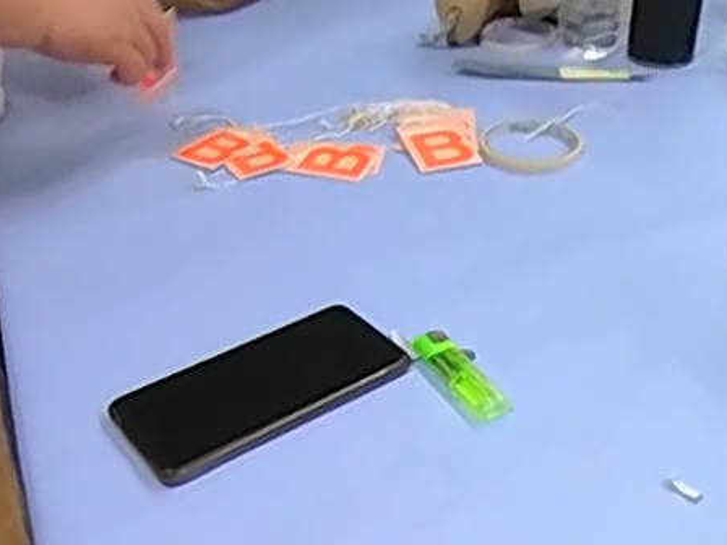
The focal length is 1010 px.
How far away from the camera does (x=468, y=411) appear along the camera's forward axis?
584mm

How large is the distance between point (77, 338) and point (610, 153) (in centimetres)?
47.0

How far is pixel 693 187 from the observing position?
79.3 centimetres

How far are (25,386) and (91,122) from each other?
1.288ft

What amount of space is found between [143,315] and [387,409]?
0.176m

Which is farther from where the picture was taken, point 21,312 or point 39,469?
point 21,312

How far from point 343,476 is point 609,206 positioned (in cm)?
35.3

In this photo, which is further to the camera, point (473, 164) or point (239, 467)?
point (473, 164)

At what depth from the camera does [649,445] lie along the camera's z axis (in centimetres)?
55.5

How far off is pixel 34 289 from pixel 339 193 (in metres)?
0.252

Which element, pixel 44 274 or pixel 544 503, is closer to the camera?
pixel 544 503

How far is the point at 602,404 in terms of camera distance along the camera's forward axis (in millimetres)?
584

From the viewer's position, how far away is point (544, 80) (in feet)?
3.288

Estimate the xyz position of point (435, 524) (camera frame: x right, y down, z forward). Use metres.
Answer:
(0.036, 0.127, 0.506)

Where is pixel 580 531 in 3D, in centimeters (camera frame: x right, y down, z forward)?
(10.8, 12.9, 50.2)

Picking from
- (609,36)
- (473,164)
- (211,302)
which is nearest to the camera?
(211,302)

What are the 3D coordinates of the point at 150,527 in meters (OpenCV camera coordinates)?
(-0.108, 0.129, 0.510)

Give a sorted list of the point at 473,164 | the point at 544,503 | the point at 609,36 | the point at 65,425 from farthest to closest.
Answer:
the point at 609,36, the point at 473,164, the point at 65,425, the point at 544,503

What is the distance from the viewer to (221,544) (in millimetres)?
494

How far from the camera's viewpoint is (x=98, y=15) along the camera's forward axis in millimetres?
803

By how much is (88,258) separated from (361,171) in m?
0.248

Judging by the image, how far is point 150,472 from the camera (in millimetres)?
542

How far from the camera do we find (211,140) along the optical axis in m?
0.892
